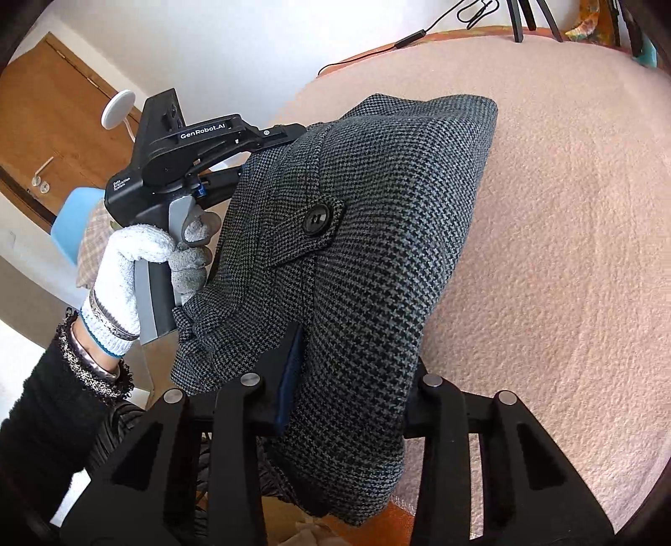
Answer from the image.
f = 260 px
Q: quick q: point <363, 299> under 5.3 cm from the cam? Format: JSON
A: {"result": false}
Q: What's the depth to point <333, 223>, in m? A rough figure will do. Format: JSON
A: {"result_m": 0.11}
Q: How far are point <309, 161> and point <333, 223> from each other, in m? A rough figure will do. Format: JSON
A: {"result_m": 0.05}
